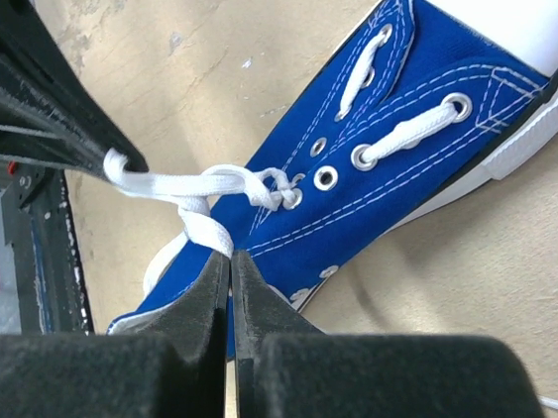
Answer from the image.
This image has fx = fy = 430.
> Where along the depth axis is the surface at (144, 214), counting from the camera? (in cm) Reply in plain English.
The range from the camera to the surface at (144, 214) is 31.7 cm.
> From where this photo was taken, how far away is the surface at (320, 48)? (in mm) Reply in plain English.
In this image, the depth of the surface at (320, 48) is roughly 240 mm.
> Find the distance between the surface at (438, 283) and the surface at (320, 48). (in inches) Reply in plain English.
In the real scene, the surface at (438, 283) and the surface at (320, 48) are separated by 5.4 in, point to point.
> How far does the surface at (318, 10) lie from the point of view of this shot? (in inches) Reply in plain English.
Along the camera's viewing axis, the surface at (318, 10) is 9.6 in out.
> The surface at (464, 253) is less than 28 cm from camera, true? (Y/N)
Y
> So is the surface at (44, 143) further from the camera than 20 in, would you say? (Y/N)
N
